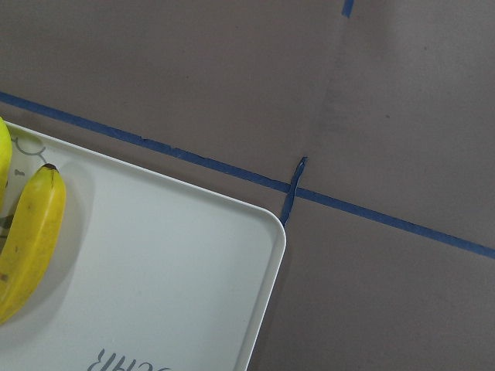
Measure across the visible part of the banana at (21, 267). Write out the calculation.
Real size ≈ 14.7 cm
Edge pixels: (3, 322), (55, 168)
Apparent size = √((55 - 3)² + (322 - 168)²) = 163 px
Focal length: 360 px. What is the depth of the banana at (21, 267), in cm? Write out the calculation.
Distance from the camera = focal length × real size / apparent size = 360 × 14.7 / 163 = 32.5 cm
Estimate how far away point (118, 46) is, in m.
0.38
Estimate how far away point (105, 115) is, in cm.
37.5
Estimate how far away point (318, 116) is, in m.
0.39
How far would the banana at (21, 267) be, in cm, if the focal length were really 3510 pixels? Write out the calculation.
Distance from the camera = focal length × real size / apparent size = 3510 × 14.7 / 163 = 316.5 cm
